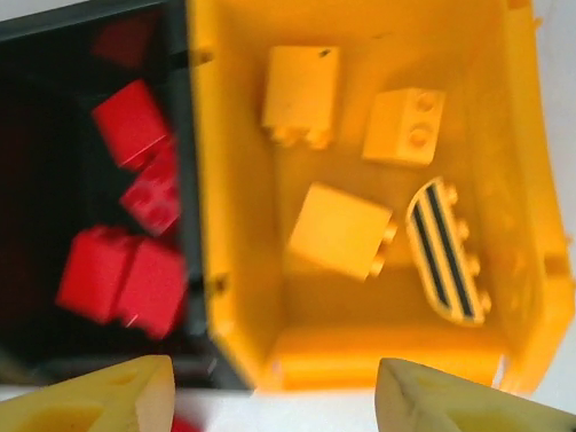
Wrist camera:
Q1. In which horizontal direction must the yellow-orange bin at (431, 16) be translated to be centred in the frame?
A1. Left

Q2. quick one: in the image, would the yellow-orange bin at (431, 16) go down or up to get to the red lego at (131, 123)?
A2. Down

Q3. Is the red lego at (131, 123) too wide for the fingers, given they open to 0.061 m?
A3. No

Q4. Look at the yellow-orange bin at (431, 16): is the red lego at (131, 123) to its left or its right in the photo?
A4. Left

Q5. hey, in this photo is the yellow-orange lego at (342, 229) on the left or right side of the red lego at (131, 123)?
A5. Right

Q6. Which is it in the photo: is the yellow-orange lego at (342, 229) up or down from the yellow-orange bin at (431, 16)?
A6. Down

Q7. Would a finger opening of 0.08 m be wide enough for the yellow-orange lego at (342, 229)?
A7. Yes

